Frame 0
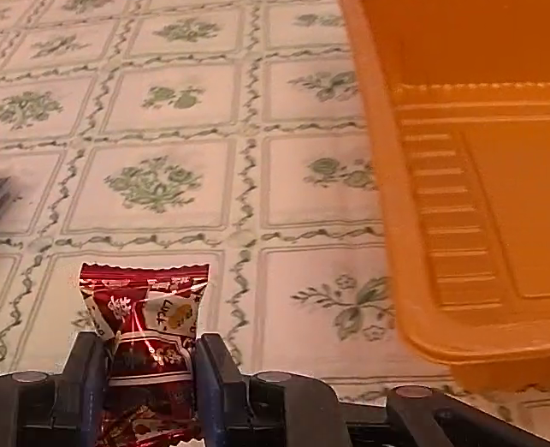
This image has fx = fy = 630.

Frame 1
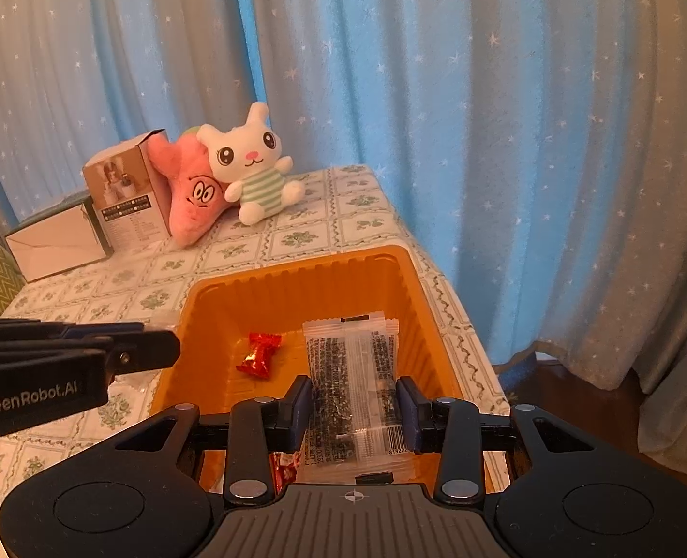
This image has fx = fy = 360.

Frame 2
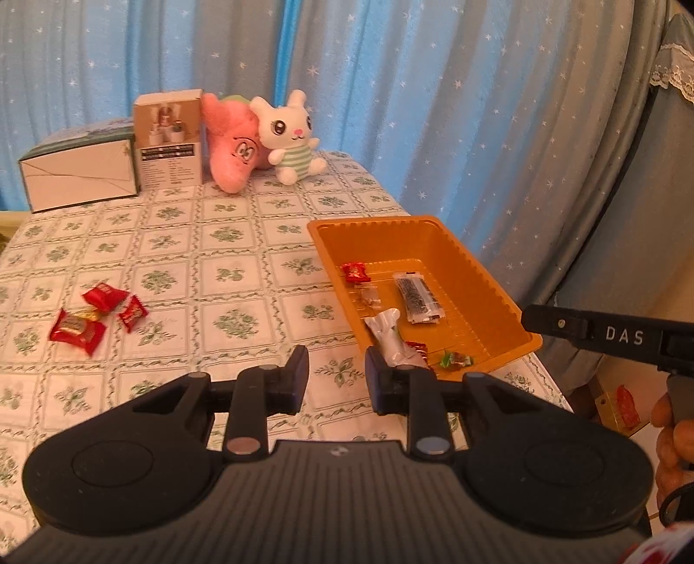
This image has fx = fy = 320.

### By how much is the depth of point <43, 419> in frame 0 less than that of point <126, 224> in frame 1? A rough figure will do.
496 mm.

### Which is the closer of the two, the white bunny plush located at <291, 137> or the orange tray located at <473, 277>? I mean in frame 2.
The orange tray.

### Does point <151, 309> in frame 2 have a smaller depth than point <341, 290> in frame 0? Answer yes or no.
No.

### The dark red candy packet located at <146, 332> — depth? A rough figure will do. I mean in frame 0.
Approximately 139 mm.

